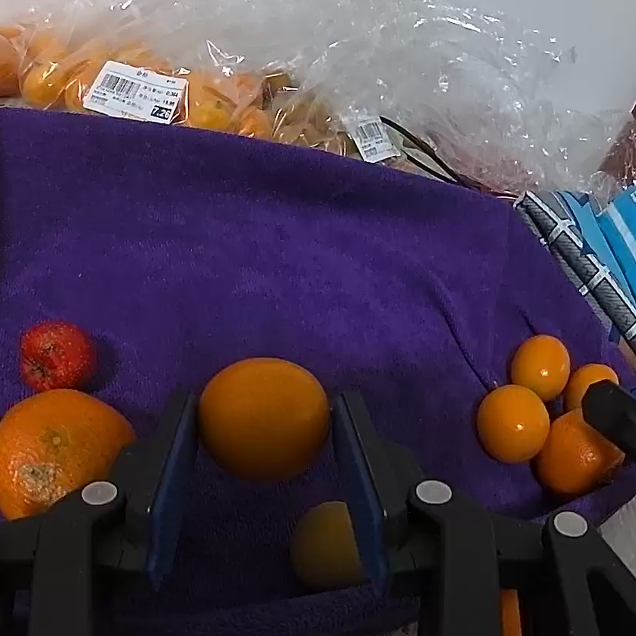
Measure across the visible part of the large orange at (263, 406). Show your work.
Real span ≈ 3.1 cm
Edges: (263, 357), (263, 481)
Span in the image = 481 - 357 = 124 px
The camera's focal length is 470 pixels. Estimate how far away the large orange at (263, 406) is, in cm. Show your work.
Depth = focal length * real span / span in the image = 470 * 3.1 / 124 = 11.8 cm
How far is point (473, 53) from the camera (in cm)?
35.1
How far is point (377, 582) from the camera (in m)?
0.068
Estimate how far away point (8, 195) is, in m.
0.175
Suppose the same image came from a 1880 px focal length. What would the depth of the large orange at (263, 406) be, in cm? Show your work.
Depth = focal length * real span / span in the image = 1880 * 3.1 / 124 = 47.0 cm
